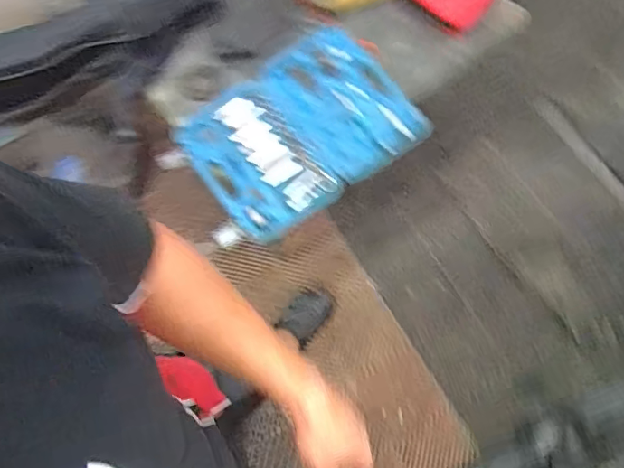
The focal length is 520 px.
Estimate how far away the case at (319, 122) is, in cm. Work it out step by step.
Edges: (214, 197), (389, 75)
Actual size ≈ 39.5 cm
Size in pixels = sqrt((389 - 214)^2 + (197 - 75)^2) = 213 px
Depth = focal length * actual size / size in pixels = 520 * 39.5 / 213 = 96.4 cm
